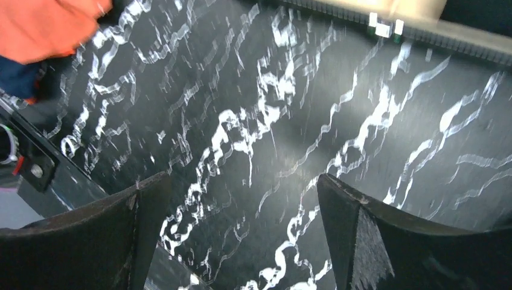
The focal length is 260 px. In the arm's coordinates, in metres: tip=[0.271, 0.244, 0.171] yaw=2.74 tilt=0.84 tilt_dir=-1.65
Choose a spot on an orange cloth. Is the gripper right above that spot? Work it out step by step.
Orange cloth: at (47, 26)
Going straight down, the gripper lands at: (292, 151)
Offset right in the picture ≈ -0.323 m
Offset up in the picture ≈ 0.160 m
Picture right, in the arm's axes = (cos(yaw), sin(yaw)) = (cos(2.74), sin(2.74)) = (-0.920, 0.391)
Picture up, in the arm's axes = (-sin(yaw), cos(yaw)) = (-0.391, -0.920)
Move = offset right × picture right + offset up × picture up = -0.323 × (-0.920, 0.391) + 0.160 × (-0.391, -0.920) = (0.235, -0.273) m
Target = tip + move = (0.271, 0.244) + (0.235, -0.273) = (0.506, -0.029) m
Distance to move = √(0.235² + (-0.273)²) = 0.360 m
Lined up (within 0.02 m)? 0.360 ≥ 0.02, so no
